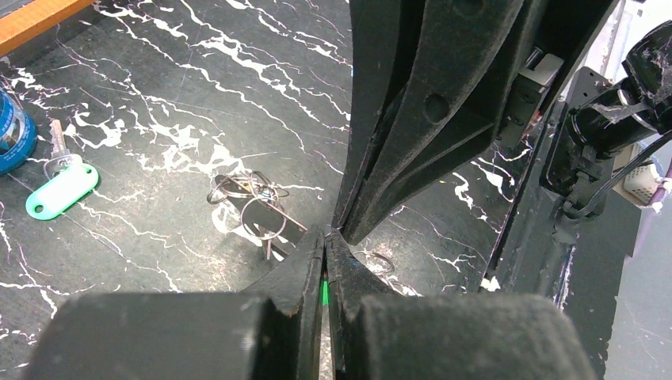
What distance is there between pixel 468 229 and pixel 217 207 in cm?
21.7

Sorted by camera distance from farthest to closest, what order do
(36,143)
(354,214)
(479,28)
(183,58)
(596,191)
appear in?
(596,191) > (183,58) > (36,143) > (354,214) > (479,28)

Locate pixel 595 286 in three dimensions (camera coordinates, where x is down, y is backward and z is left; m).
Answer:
(0.087, -0.316, -0.248)

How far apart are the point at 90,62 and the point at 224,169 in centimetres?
14.7

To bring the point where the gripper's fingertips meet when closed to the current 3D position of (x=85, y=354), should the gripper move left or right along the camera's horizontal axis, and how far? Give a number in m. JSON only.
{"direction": "left", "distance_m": 0.019}

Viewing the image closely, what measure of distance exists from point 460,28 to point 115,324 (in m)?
0.089

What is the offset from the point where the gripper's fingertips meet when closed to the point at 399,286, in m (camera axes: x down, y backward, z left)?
(0.057, -0.125, -0.058)

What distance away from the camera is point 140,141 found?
0.881 feet

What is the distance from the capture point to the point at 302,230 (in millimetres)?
272

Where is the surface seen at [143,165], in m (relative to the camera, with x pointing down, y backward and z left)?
(-0.022, -0.263, 0.143)

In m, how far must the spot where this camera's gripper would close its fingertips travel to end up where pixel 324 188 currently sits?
0.142

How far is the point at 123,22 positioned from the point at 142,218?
187 mm

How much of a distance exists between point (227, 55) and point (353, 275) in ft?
0.953

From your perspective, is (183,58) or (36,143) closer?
(36,143)

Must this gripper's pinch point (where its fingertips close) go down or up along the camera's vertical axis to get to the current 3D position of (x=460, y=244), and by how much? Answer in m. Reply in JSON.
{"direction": "down", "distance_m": 0.027}

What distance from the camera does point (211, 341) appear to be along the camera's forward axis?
3.1 cm

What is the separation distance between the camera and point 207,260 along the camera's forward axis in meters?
0.248

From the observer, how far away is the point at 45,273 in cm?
22.2

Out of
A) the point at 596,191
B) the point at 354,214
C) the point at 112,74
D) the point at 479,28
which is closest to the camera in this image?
the point at 479,28

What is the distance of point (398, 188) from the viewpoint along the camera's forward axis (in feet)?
0.485

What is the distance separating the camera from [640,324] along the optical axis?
0.313 meters

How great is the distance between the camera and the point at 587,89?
0.409m

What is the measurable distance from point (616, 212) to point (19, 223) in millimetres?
528

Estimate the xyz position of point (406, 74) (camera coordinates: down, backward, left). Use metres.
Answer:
(-0.039, -0.111, -0.025)

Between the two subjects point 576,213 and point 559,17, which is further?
point 576,213

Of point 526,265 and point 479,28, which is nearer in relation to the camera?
point 479,28

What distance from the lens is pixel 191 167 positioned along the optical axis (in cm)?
27.1
